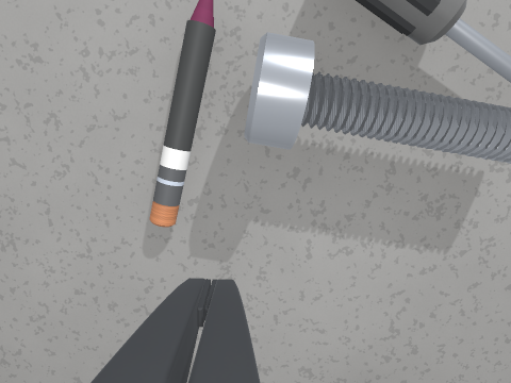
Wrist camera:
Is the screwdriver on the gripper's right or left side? Right
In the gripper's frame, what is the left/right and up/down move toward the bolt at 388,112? 6.2 centimeters right, 6.6 centimeters up
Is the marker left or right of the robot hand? Left
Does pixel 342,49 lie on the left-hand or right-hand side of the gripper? Right
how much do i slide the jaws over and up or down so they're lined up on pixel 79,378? 7.5 centimeters left, 6.9 centimeters down
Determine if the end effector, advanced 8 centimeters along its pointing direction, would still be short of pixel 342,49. No
